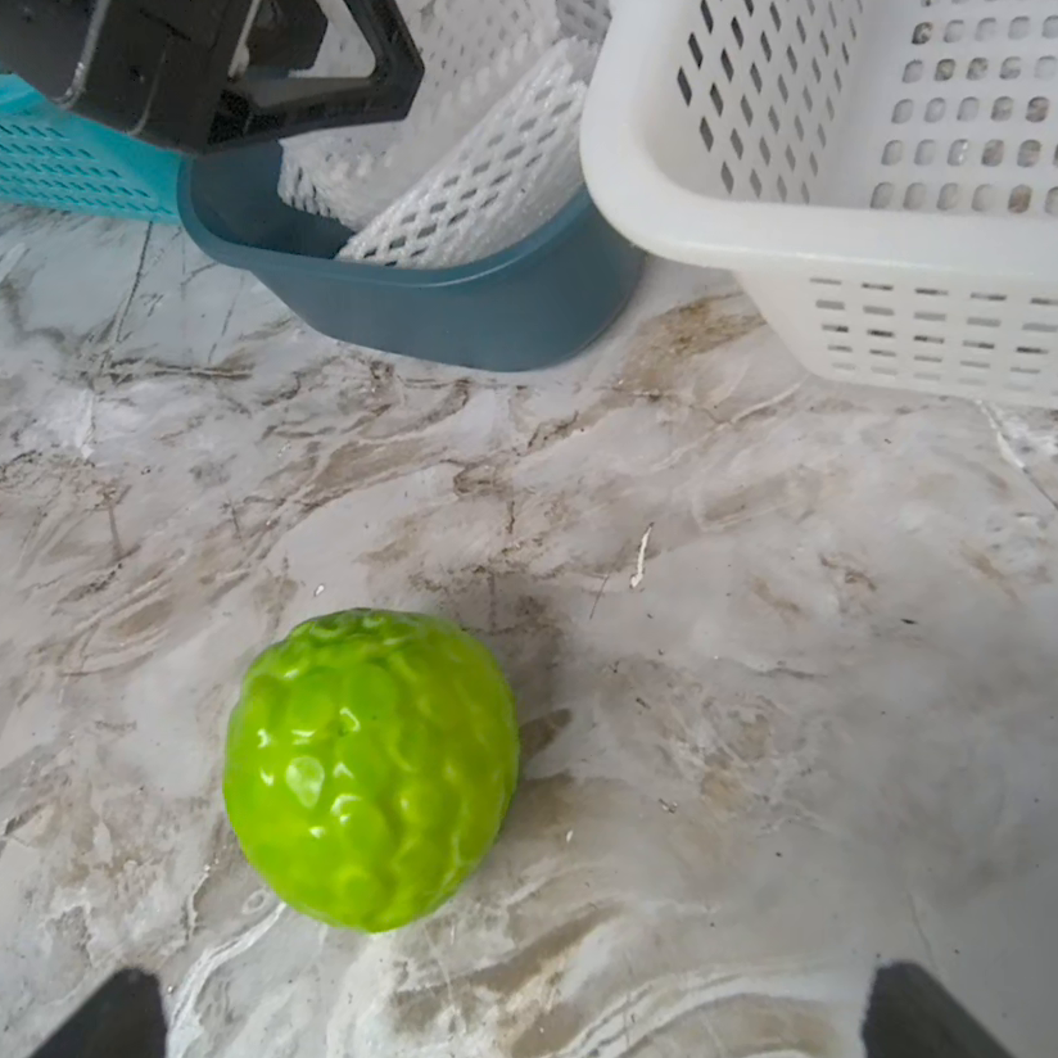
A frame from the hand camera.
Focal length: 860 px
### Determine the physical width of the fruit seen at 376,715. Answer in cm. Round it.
roughly 7 centimeters

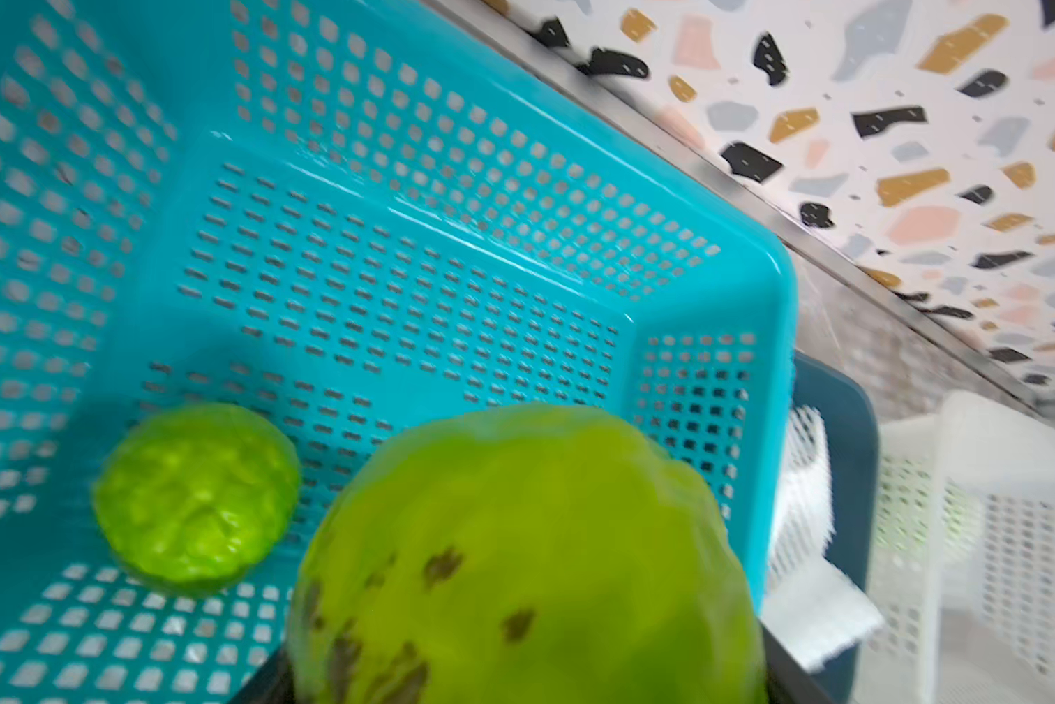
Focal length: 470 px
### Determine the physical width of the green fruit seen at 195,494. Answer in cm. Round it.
roughly 7 centimeters

